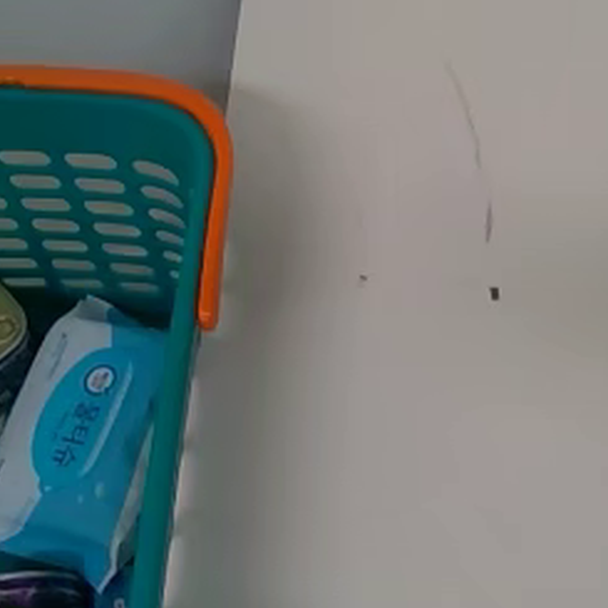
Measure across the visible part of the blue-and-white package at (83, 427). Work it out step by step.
True size: about 13.3 cm
Edge pixels: (37, 558), (124, 315)
Size in the image = sqrt((124 - 37)^2 + (558 - 315)^2) = 258 px
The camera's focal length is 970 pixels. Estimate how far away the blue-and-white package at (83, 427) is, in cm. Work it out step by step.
Distance from the camera = focal length * true size / size in the image = 970 * 13.3 / 258 = 50.0 cm
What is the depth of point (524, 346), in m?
0.414
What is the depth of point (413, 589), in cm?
36.7
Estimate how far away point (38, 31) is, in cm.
61.5
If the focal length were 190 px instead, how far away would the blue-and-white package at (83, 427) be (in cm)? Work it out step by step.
Distance from the camera = focal length * true size / size in the image = 190 * 13.3 / 258 = 9.8 cm
